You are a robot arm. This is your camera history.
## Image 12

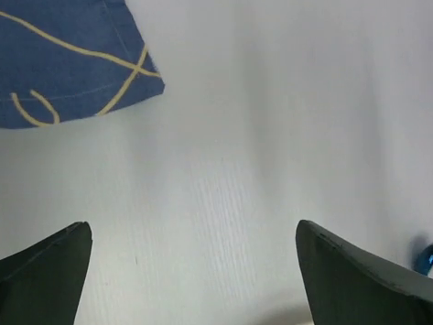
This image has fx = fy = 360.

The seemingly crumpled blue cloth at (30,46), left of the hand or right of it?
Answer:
Left
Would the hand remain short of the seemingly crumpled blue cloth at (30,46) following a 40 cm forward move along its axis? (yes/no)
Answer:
No
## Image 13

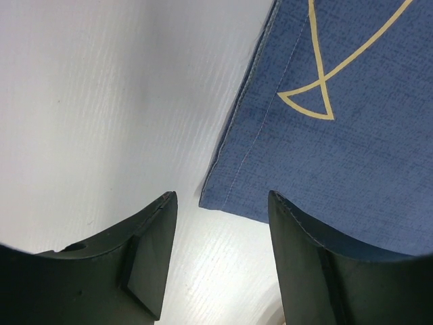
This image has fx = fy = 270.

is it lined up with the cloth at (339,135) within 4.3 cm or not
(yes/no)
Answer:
No
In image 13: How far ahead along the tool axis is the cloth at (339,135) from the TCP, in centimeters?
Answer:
7.0 cm
